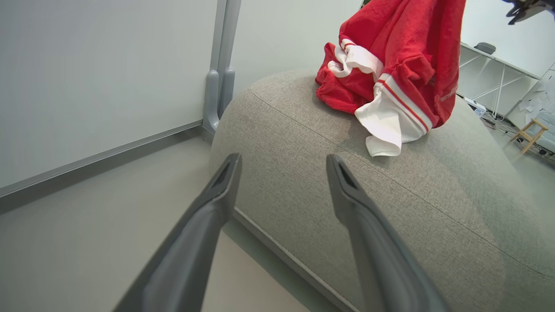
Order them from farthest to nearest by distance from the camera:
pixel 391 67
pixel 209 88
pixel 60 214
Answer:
pixel 209 88, pixel 60 214, pixel 391 67

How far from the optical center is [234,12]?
0.543 m

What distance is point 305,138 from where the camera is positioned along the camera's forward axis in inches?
11.79

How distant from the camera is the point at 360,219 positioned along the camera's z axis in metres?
0.070

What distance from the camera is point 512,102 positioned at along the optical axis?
86.53 inches

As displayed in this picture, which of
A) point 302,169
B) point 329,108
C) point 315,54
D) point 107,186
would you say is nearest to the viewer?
point 302,169

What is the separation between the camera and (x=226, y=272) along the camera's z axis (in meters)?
0.414

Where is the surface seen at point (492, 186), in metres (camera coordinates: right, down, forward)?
(0.293, 0.053, 0.277)

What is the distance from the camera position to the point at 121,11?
0.347m

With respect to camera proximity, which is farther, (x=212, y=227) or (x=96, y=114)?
(x=96, y=114)

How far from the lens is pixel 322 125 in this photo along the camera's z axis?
0.999ft

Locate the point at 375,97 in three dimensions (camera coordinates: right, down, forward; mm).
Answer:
(114, -60, 248)

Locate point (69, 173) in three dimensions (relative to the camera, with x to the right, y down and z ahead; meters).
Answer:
(-0.481, 0.060, 0.463)

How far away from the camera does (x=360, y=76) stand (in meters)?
0.285

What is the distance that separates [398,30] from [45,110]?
55.0cm

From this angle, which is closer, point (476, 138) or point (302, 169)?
point (302, 169)

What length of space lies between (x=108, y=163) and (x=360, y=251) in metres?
0.640

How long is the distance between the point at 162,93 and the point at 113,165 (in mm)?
224

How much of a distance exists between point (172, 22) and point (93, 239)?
455mm

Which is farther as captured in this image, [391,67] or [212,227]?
[391,67]

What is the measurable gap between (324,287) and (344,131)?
266 millimetres

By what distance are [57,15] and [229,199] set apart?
1.369 ft

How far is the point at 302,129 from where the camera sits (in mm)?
305
